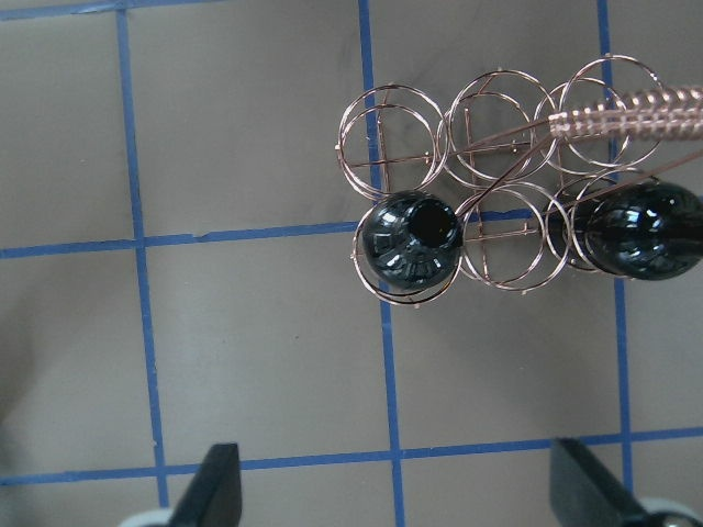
Operator: I need the actual distance from pixel [627, 423] to pixel [140, 284], not the on-screen one.
A: 22.4 cm B: 51.9 cm C: 79.0 cm D: 34.1 cm
Robot: B
Operator: The basket at pixel [385, 131] to pixel [433, 470], how far?
A: 20.3 cm B: 6.8 cm C: 35.1 cm D: 11.7 cm
Robot: C
Operator: Pixel [672, 347] — depth?
A: 51.6 cm B: 93.5 cm C: 169.2 cm
Robot: A
Operator: I'd like the distance from the camera to the basket at pixel [385, 131].
A: 50.8 cm B: 73.5 cm
Robot: A
Operator: Estimate how far pixel [579, 358] lies from pixel [176, 40] in the physical scene.
A: 236.8 cm B: 110.7 cm C: 51.8 cm
Robot: C
Operator: Could you work out the distance between pixel [672, 347] and pixel [97, 388]?
A: 27.4 cm B: 59.2 cm
Robot: B
